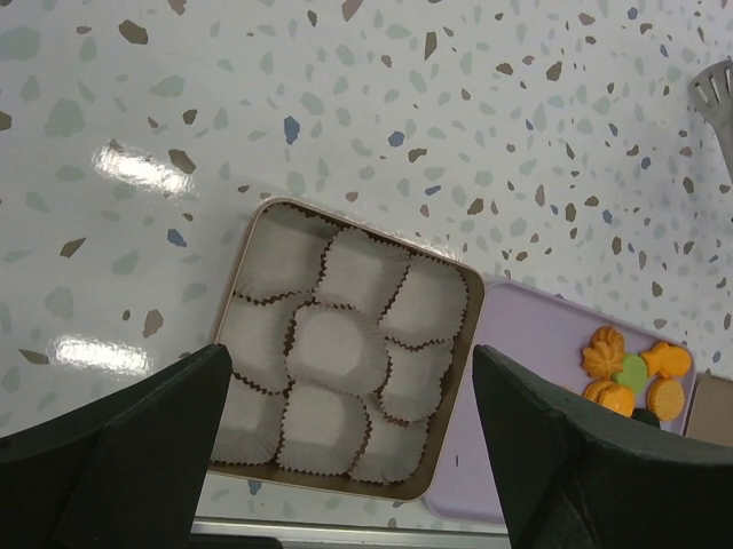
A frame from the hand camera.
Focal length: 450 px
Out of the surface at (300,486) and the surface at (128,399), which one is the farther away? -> the surface at (300,486)
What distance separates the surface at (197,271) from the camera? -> 326 mm
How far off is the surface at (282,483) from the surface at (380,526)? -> 133 mm
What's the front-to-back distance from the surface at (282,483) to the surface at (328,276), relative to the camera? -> 52 mm
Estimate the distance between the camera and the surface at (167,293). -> 320 mm
